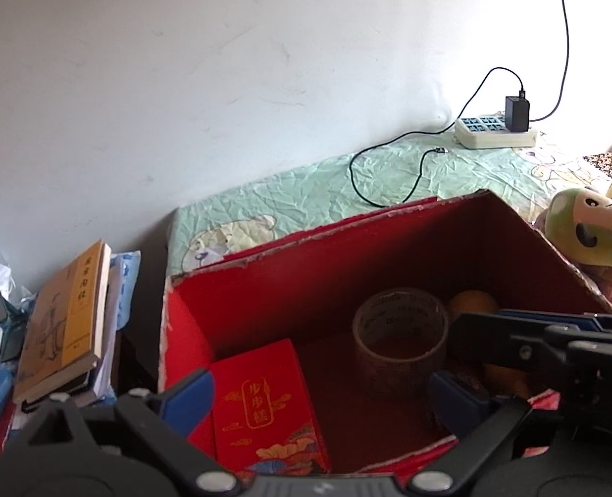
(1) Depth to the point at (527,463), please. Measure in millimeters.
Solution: About 54 mm
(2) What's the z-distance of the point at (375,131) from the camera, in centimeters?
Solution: About 70.1 cm
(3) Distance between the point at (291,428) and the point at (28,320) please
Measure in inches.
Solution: About 21.4 in
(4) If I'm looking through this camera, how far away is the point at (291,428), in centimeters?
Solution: About 25.5 cm
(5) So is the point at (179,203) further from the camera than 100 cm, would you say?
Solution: No
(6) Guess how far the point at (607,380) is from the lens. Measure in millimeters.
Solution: About 63 mm
